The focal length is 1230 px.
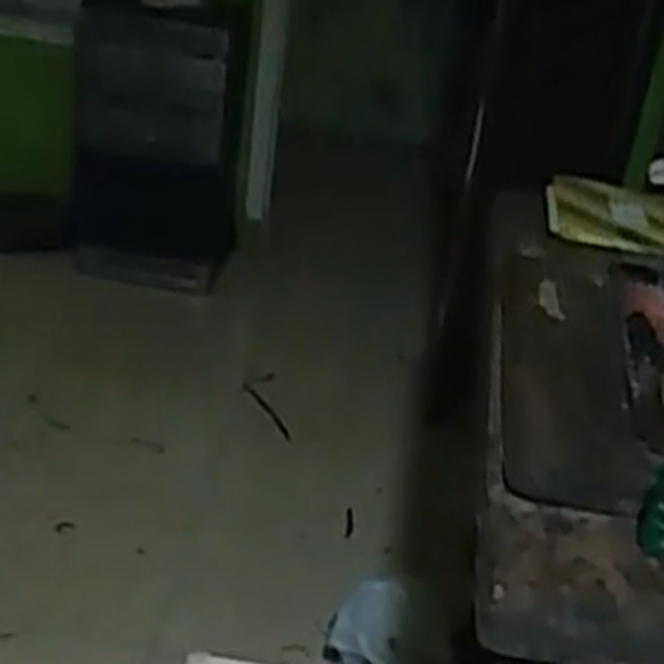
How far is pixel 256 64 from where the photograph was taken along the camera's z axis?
6.950ft

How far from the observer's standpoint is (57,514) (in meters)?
2.050

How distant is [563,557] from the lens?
36.38 inches

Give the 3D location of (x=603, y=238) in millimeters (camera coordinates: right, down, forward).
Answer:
(294, -99, 1355)

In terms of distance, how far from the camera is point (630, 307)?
1209 millimetres

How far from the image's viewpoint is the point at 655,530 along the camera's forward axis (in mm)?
927

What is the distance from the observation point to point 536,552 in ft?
3.034

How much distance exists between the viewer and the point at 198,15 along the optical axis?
224.7 centimetres

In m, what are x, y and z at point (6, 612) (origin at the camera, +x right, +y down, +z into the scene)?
(-0.497, 0.427, 1.851)

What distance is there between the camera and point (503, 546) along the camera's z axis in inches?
36.97

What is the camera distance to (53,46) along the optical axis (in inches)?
96.87
